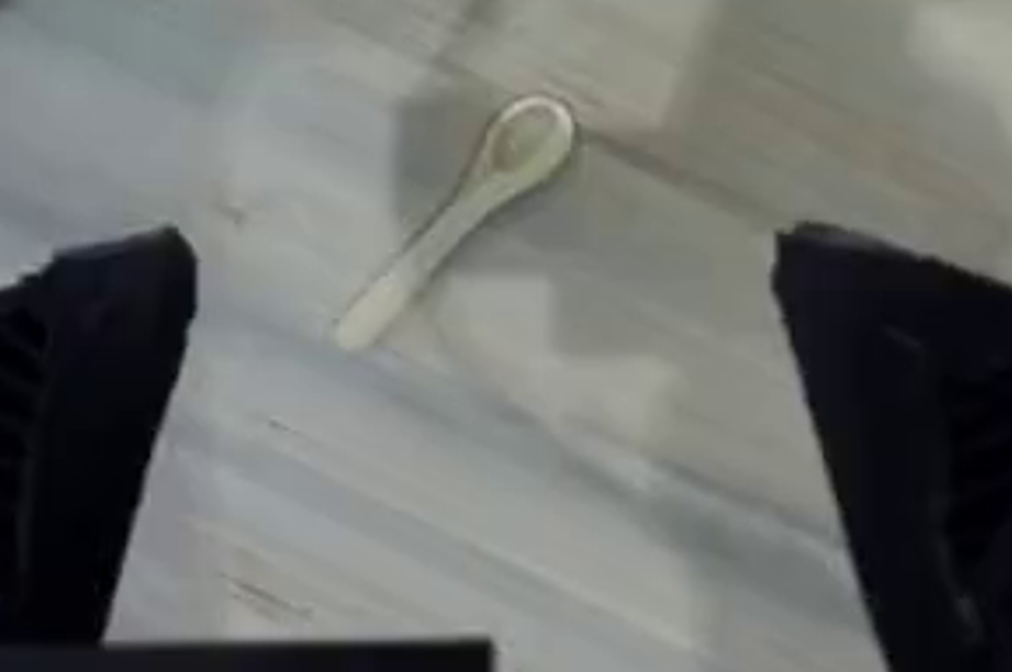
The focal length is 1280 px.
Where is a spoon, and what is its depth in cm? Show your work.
Pixel: (523, 152)
Edge pixels: (333, 336), (563, 106)
Size in the image = sqrt((563 - 333)^2 + (336 - 106)^2) = 325 px
Actual size: about 11.2 cm
Distance = focal length * actual size / size in the image = 1280 * 11.2 / 325 = 44.1 cm
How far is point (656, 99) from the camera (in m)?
0.415
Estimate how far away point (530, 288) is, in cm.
43.1
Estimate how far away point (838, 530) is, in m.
0.437
